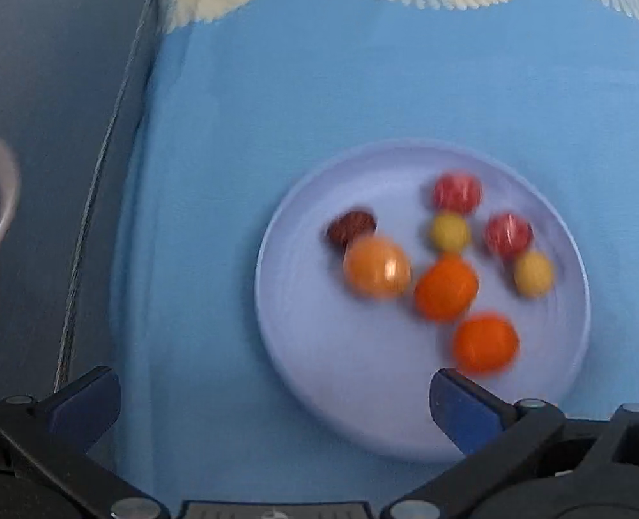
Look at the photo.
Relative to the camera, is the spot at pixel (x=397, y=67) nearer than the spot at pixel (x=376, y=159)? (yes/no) No.
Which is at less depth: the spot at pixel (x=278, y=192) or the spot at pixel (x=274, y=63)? spot at pixel (x=278, y=192)
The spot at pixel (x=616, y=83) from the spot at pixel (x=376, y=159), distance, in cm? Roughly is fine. 28
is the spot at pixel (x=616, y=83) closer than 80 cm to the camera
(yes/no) Yes.
